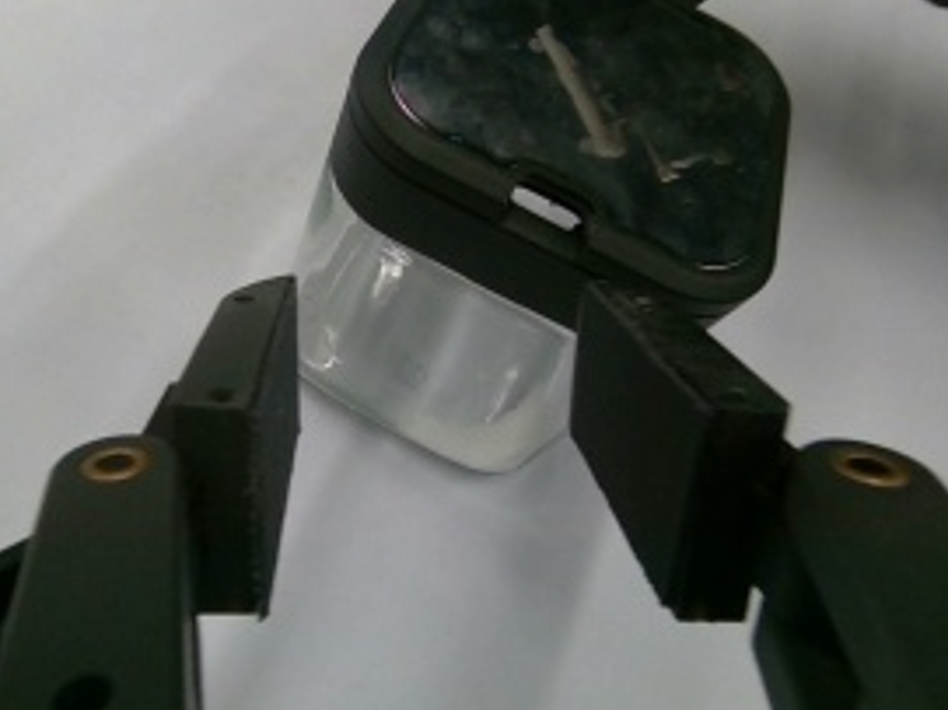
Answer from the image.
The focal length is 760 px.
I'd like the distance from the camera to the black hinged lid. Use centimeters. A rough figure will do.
13 cm.
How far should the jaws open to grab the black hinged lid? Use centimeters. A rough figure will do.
7 cm.
